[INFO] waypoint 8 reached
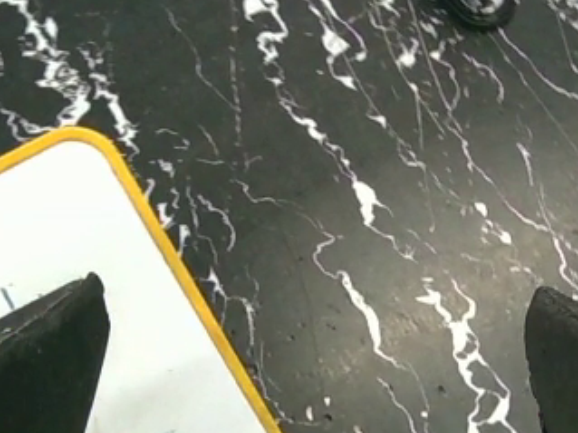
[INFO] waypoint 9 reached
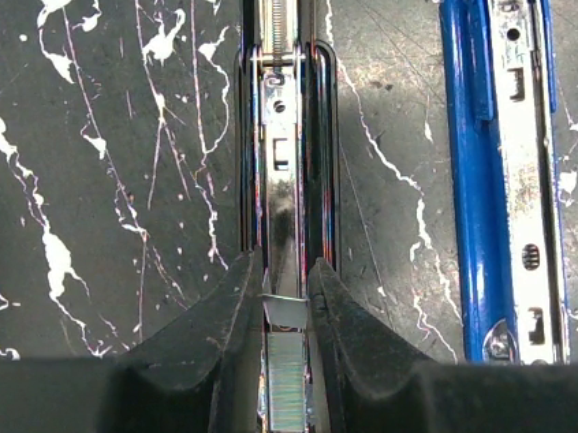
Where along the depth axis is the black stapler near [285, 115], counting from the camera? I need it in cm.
Approximately 17.2 centimeters
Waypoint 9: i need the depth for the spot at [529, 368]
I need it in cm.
Approximately 3.4 centimeters
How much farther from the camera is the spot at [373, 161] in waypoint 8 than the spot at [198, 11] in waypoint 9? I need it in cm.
23.5 centimeters
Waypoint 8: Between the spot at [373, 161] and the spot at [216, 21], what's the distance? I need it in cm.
Approximately 14.6 centimeters
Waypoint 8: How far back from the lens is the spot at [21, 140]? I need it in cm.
Approximately 46.2 centimeters
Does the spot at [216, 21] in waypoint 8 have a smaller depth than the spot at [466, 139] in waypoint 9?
No
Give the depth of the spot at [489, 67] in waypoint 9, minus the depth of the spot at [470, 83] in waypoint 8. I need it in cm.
-27.9 centimeters
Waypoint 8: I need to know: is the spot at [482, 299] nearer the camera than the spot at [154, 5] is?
Yes
